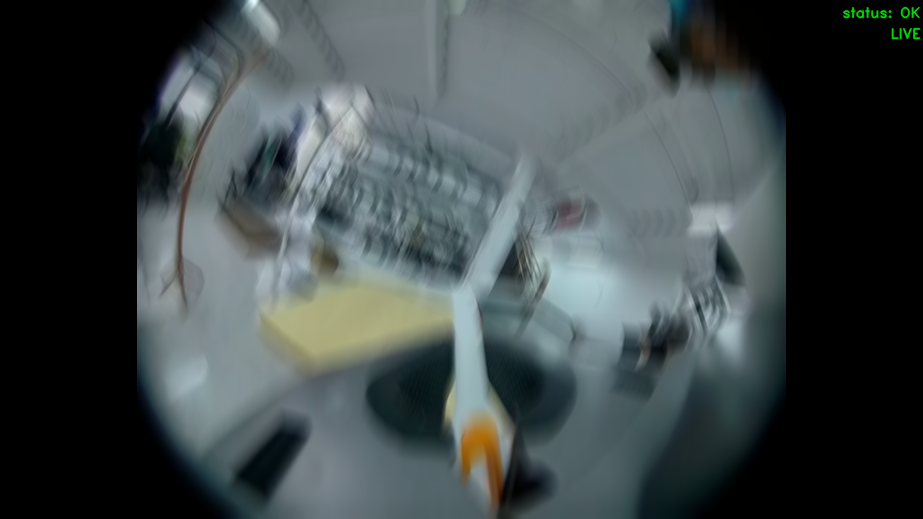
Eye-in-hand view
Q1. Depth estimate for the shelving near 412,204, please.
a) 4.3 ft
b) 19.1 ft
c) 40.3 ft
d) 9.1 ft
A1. a)

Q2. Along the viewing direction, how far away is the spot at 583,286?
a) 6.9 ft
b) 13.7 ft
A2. b)

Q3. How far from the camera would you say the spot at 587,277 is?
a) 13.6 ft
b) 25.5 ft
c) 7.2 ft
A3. a)

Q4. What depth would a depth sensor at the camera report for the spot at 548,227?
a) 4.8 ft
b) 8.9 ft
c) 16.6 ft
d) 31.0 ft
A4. c)

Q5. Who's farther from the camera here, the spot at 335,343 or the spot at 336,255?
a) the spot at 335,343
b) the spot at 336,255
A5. b)

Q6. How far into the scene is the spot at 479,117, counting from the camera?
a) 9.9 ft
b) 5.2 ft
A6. b)

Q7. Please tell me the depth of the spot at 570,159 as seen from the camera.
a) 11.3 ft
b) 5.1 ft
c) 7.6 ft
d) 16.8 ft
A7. b)

